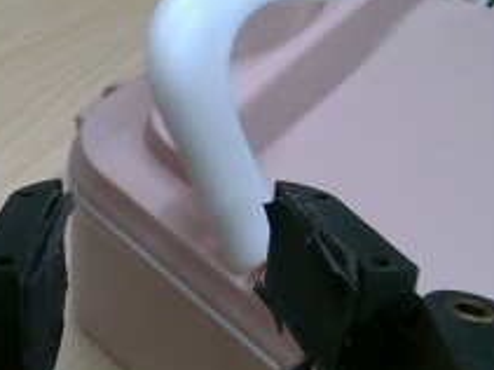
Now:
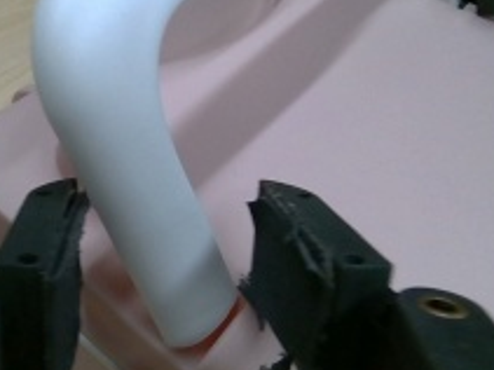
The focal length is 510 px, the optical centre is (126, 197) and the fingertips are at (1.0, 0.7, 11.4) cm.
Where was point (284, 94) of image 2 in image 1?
[322, 86]
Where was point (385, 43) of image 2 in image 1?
[410, 40]
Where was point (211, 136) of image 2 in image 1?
[262, 122]
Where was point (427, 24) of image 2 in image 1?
[454, 24]
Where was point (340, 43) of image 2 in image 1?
[372, 41]
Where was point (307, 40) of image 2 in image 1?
[343, 39]
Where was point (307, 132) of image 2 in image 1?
[340, 116]
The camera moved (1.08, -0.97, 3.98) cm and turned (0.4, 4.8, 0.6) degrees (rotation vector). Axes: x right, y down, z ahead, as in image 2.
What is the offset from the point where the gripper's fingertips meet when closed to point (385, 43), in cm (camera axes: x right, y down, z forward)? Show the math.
Match in image 1: (410, 40)
Lens distortion: too large to triangulate
Estimated depth ≈ 20.6 cm
Right of the camera = (x − centre x) × depth / focal length = (385 − 126) × 20.6 / 510 = 10.5 cm
Down from the camera = (y − centre y) × depth / focal length = (43 − 197) × 20.6 / 510 = -6.2 cm
Offset = (right, down, depth) − fingertips = (10.5, -6.2, 20.6) − (1.0, 0.7, 11.4) = (9.5, -6.9, 9.2) cm
Between the fingers? no
